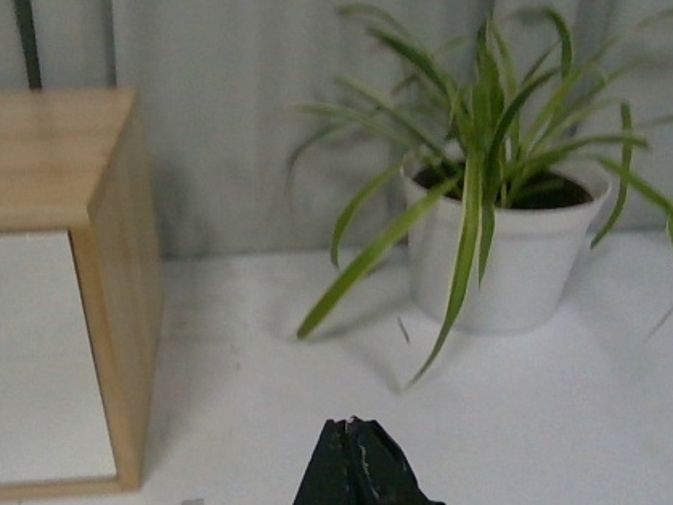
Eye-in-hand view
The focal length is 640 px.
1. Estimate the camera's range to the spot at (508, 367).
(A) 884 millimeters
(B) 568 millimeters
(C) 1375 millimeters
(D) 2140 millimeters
(B)
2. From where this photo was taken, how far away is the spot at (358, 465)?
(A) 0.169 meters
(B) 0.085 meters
(B)
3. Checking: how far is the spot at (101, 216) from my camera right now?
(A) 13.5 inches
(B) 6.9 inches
(A)
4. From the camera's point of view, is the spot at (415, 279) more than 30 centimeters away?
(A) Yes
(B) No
(A)
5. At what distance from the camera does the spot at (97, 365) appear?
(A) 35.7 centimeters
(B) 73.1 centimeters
(A)
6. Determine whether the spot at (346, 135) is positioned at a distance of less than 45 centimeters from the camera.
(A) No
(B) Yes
(A)
